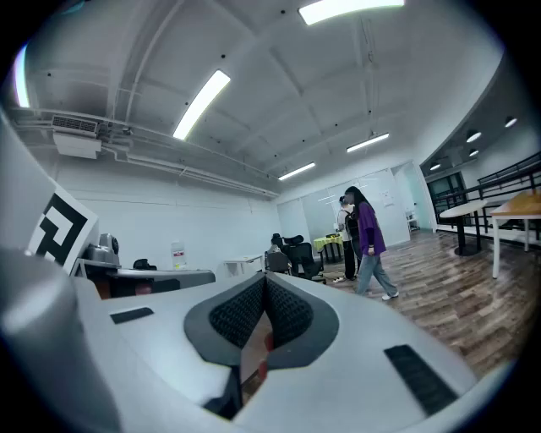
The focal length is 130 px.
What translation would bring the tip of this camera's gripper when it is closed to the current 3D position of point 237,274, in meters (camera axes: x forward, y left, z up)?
(2.989, 0.783, -1.570)

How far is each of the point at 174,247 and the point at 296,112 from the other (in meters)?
3.749

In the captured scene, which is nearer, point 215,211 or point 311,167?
point 215,211

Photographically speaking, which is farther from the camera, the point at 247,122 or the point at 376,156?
the point at 376,156

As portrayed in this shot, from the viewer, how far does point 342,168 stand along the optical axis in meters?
3.724

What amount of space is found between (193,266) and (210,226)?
3.279 ft

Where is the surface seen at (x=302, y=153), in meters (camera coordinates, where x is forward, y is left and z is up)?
(3.586, -1.040, 1.757)

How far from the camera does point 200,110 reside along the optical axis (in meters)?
1.213

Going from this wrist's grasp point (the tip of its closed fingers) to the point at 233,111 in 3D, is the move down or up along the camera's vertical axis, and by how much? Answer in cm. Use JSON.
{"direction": "up", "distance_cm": 212.1}

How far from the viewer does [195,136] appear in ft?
8.071

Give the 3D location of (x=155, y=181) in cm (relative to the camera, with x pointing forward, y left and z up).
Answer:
(210.4, 228.4, 62.7)

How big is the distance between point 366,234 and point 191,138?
362.0 cm

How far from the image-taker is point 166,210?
2.186 metres

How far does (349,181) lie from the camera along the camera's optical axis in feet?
11.808

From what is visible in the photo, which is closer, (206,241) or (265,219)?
(206,241)

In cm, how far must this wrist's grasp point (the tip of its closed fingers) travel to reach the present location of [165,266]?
271.9

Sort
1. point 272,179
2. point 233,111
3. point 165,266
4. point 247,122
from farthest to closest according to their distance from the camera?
1. point 272,179
2. point 247,122
3. point 233,111
4. point 165,266

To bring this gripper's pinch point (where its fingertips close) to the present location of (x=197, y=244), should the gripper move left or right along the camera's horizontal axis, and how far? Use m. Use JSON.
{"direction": "left", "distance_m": 1.500}

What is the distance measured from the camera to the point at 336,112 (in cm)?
242.3

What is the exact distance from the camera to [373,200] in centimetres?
319.8

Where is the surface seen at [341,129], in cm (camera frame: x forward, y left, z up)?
(279.1, -195.3, 218.4)

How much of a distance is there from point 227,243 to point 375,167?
4.834m

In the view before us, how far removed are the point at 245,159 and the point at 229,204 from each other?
1448mm

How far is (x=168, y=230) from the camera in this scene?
2119 mm

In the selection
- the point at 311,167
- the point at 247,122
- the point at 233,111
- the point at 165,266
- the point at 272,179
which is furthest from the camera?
the point at 272,179

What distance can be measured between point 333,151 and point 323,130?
1138 millimetres

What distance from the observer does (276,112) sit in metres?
2.346
